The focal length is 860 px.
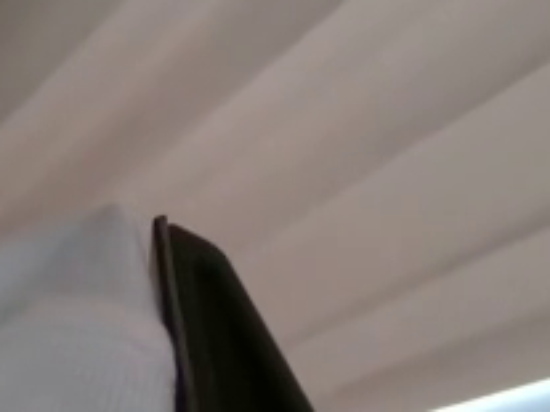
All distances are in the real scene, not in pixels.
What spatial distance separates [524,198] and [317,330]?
354 mm

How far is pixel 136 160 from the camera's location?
106.2cm

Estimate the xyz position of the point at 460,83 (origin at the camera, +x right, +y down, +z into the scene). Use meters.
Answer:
(0.171, -0.116, 0.917)

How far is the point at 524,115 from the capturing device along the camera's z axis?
3.058 ft

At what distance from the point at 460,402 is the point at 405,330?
0.527 ft

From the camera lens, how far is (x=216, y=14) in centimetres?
90.4

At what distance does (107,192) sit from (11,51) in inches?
8.72

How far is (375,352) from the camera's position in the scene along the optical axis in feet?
4.118

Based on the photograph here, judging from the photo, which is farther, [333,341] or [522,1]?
[333,341]

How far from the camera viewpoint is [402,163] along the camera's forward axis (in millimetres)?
1002

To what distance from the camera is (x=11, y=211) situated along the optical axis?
1.204 m

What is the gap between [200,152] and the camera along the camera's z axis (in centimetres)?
103.7

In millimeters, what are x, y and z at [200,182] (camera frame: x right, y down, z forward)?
(-94, -29, 1069)

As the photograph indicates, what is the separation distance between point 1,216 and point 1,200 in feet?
0.165

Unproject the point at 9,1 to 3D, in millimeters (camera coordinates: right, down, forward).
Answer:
(-296, -230, 952)

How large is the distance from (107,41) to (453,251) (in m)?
0.471

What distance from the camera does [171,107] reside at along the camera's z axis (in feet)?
3.273

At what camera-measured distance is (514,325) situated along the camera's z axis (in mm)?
1165

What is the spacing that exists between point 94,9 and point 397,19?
0.298 meters
